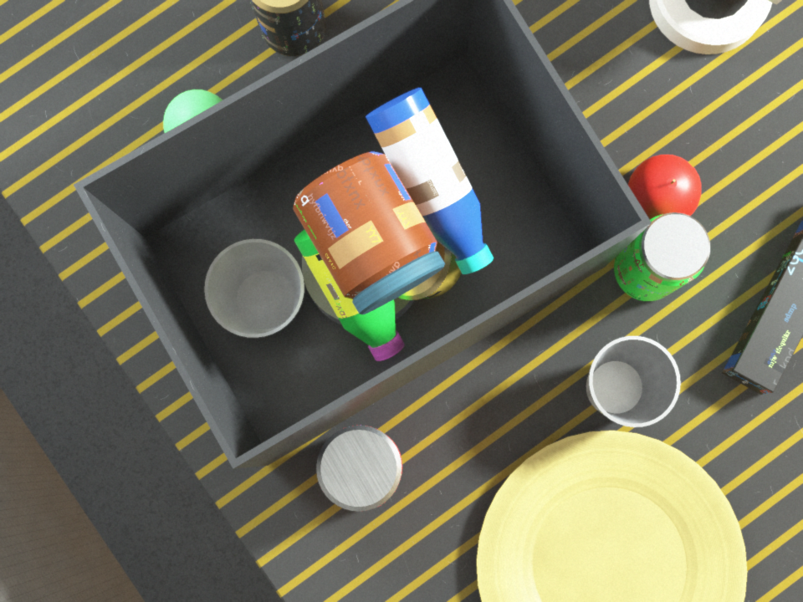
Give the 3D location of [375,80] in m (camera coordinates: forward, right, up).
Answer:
(1.072, -0.024, 0.206)

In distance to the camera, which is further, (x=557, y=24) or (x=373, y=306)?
(x=557, y=24)

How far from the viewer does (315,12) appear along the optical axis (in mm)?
1082

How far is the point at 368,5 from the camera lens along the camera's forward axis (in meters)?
1.16

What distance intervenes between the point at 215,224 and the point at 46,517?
0.63 meters

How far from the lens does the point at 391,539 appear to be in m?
1.09

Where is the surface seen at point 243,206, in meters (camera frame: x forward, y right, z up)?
(1.134, -0.156, 0.094)

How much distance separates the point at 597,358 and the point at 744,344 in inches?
6.46

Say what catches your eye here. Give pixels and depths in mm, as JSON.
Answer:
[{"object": "cup", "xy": [254, 288], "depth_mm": 1119}]

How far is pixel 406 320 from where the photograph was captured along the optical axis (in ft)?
3.67

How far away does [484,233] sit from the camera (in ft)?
3.70

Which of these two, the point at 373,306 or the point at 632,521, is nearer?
the point at 373,306

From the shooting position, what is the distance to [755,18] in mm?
1122

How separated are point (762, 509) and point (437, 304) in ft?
1.20

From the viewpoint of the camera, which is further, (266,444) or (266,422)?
(266,422)

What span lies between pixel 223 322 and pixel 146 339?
123 mm

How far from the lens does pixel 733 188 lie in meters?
1.14

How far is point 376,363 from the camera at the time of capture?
1112 mm
